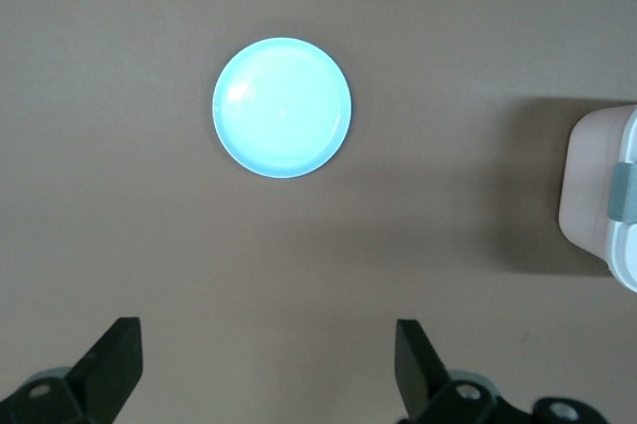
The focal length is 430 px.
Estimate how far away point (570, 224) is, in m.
0.585
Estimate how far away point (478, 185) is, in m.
0.617
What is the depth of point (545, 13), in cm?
58.5
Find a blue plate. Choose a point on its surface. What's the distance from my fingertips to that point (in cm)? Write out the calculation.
Where the fingertips would meet: at (268, 343), depth ≈ 16.4 cm
Blue plate: at (283, 107), depth ≈ 58.8 cm
Forward = object depth − fingertip depth = 58.8 − 16.4 = 42.4 cm
Right of the fingertips ≈ -0.6 cm
Down from the fingertips ≈ -16.2 cm
Total distance = √(forward² + right² + down²) = √(42.4² + (-0.6)² + (-16.2)²) = 45.4 cm
